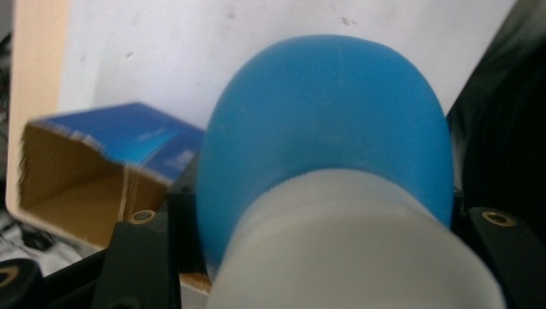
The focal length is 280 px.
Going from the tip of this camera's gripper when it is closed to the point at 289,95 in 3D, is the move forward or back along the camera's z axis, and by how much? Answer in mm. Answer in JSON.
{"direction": "back", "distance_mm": 33}

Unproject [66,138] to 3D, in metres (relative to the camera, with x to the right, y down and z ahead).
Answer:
(-0.220, -0.017, 0.295)

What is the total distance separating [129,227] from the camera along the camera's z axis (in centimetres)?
7.9

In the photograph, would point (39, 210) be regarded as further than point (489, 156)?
No

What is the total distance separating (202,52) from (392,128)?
0.334m

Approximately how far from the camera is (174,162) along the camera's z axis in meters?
0.269

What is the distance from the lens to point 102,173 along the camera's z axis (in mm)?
355

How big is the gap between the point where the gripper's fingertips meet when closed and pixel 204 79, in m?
0.296

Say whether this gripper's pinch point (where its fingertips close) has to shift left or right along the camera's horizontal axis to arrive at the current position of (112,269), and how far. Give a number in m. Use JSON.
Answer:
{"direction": "left", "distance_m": 0.047}

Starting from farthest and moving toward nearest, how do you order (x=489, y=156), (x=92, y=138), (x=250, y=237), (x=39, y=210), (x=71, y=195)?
1. (x=489, y=156)
2. (x=71, y=195)
3. (x=39, y=210)
4. (x=92, y=138)
5. (x=250, y=237)

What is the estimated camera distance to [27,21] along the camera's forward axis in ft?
1.233

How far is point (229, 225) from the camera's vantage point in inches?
3.15

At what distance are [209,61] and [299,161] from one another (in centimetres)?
32.6

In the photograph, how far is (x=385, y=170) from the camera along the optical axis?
0.240 feet

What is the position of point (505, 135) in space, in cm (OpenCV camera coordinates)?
(32.9, -2.7, 39.3)

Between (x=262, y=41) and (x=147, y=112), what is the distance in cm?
17.5

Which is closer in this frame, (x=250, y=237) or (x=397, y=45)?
(x=250, y=237)

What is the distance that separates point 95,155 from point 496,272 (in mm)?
388

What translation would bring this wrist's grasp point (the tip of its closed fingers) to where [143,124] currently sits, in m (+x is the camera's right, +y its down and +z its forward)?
(-0.162, -0.043, 0.213)

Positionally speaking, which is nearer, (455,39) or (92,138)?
(92,138)

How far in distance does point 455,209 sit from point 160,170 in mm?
222

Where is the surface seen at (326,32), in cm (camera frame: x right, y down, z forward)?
(6.4, -14.7, 33.6)

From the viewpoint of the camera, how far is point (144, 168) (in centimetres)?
23.8

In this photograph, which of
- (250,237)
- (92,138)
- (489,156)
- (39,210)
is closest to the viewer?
(250,237)

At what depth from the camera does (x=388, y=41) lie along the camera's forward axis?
1.091ft

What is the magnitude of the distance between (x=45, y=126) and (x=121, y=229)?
9.17 inches

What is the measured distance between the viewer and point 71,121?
26.2 centimetres
